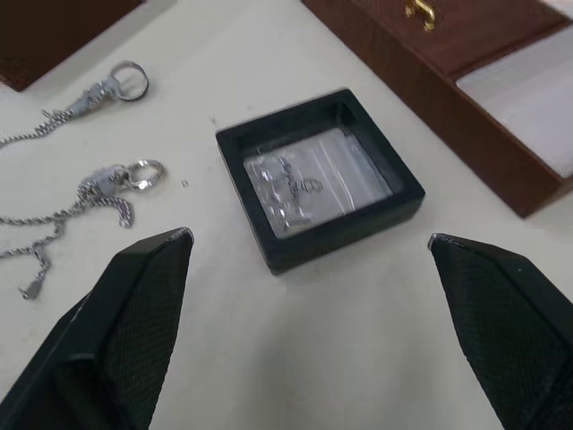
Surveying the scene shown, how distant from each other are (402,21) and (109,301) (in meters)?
0.188

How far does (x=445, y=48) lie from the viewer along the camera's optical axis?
0.550 ft

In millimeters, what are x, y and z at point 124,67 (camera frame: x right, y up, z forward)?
(-99, 90, 212)

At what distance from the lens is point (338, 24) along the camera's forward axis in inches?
8.45

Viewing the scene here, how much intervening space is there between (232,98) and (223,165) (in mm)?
47

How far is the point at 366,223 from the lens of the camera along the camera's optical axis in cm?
13.5

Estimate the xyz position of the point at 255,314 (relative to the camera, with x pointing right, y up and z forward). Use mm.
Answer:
(-12, -40, 139)

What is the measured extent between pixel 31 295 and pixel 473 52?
0.228 meters

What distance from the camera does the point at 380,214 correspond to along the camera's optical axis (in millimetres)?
135

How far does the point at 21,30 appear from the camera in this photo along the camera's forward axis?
7.61 inches

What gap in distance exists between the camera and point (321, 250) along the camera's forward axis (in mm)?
139

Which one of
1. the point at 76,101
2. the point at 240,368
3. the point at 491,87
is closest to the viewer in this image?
the point at 240,368

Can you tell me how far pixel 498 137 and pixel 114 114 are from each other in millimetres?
195

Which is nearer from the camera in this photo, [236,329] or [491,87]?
[236,329]

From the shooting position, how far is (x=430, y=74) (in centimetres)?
16.5

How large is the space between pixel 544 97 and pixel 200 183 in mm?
166

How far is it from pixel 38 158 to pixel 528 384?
0.224 m

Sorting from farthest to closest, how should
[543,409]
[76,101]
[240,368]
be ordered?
[76,101]
[240,368]
[543,409]

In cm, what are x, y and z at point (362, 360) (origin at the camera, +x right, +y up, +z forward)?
(2.7, -5.3, 12.6)

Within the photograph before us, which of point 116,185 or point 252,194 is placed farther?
point 116,185

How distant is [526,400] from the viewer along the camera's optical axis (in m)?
0.064

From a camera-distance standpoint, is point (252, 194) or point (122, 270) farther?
point (252, 194)

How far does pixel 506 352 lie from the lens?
2.74 inches
